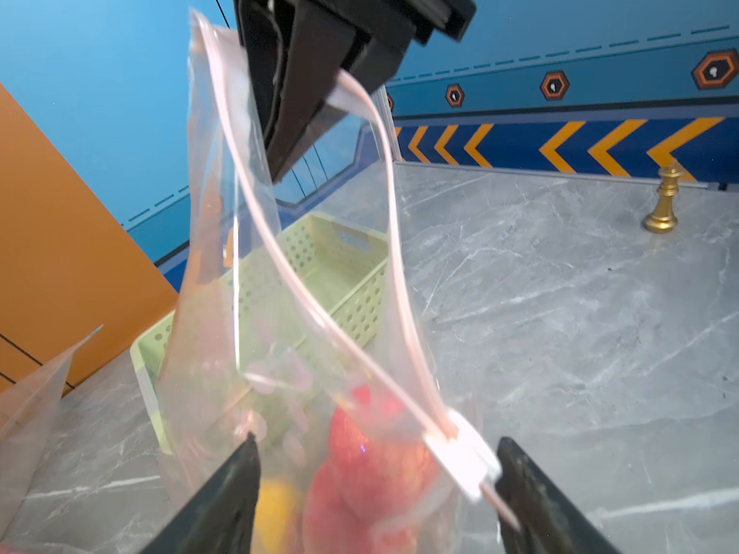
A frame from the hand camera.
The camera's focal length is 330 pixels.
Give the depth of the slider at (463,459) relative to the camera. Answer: 8.3 cm
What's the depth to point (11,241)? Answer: 46.8 cm
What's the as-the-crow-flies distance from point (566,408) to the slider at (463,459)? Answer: 25.4 cm
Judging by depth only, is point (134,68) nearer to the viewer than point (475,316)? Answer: nope
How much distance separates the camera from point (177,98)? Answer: 55.5 cm
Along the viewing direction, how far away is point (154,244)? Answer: 58.7 cm
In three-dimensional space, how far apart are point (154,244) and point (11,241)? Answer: 16.7 cm
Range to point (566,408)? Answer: 28.0 cm
